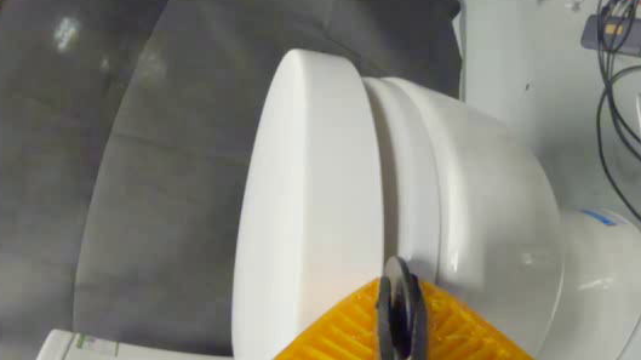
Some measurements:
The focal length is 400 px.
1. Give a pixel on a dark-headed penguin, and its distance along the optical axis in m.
I don't see the dark-headed penguin anywhere in the frame.
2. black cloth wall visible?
Yes.
